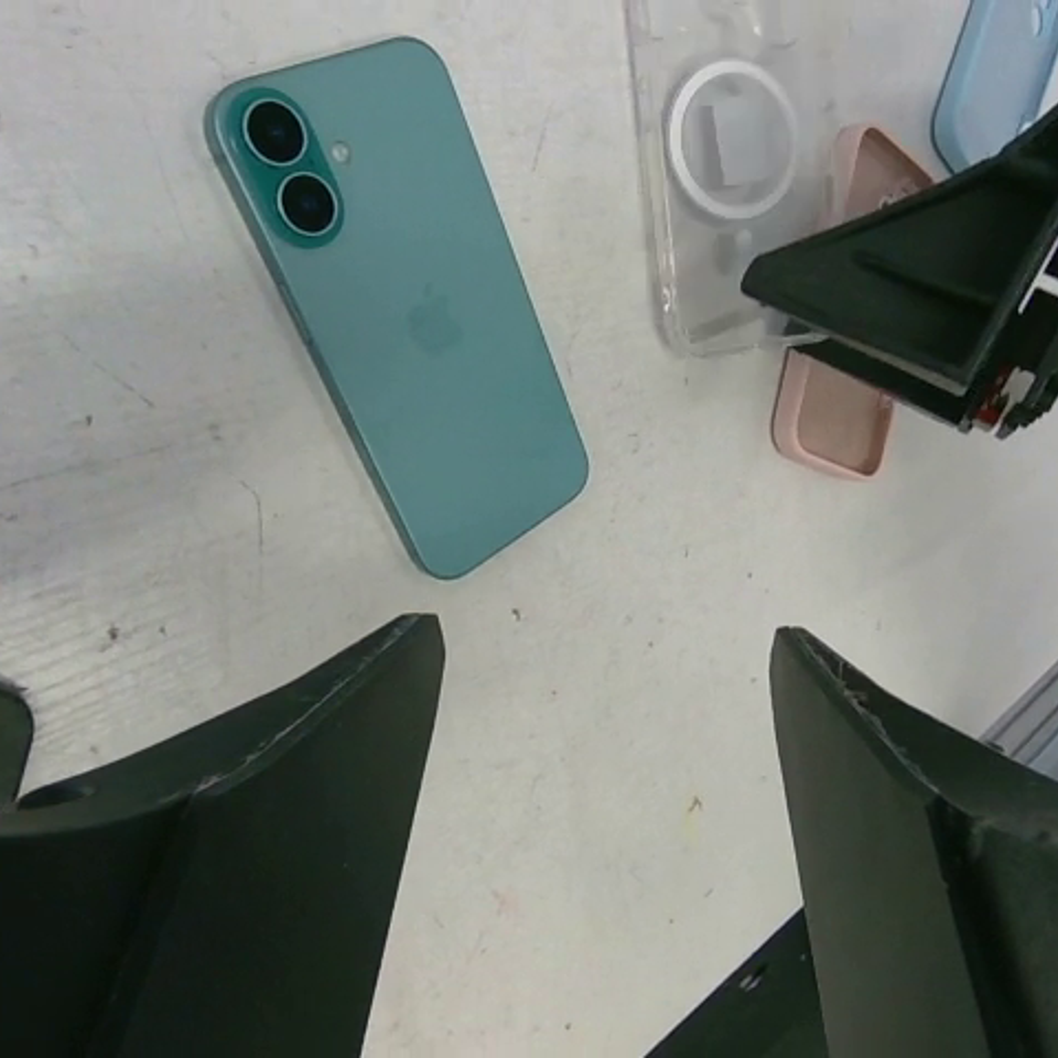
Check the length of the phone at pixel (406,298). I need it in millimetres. 146
